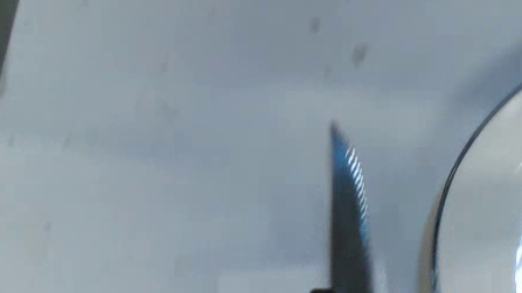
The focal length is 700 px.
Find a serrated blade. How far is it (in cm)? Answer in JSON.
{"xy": [349, 230], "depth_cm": 30.1}
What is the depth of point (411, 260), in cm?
30.0
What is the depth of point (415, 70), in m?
0.324
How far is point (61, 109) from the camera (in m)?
0.352
